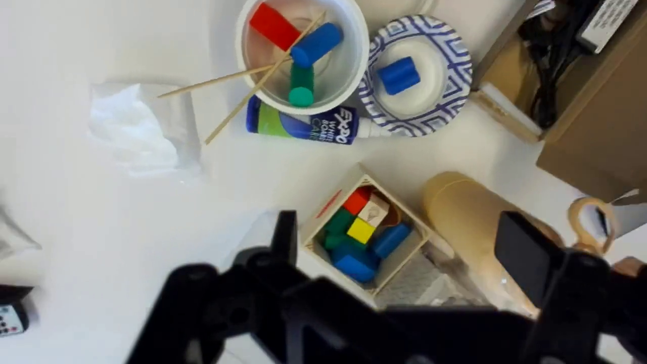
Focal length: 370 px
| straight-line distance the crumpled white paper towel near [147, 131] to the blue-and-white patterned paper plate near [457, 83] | 42.1 cm |
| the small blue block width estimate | 4.7 cm |
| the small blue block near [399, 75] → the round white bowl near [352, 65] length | 6.7 cm |
